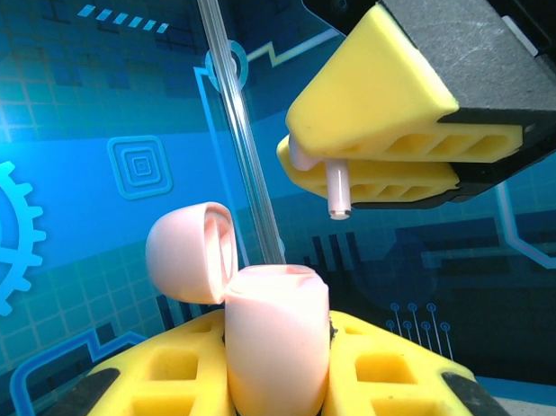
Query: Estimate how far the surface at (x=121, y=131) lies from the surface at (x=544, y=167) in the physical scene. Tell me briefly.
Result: Straight line: 70.9 centimeters.
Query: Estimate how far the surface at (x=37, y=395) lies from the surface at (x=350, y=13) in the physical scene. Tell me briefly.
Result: Straight line: 59.0 centimeters.
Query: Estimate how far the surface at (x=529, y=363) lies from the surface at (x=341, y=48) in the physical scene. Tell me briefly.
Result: Straight line: 74.1 centimeters.
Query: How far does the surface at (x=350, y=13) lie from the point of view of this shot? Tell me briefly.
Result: Close to 16.1 centimeters.
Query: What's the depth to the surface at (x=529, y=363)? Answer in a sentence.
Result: I'd estimate 61.2 centimeters.
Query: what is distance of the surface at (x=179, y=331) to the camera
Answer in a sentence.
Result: The surface at (x=179, y=331) sits about 7.8 centimeters away.
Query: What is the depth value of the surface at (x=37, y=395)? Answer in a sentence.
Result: The camera is 47.1 centimeters from the surface at (x=37, y=395).
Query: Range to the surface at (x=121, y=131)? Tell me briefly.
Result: 63.0 centimeters.
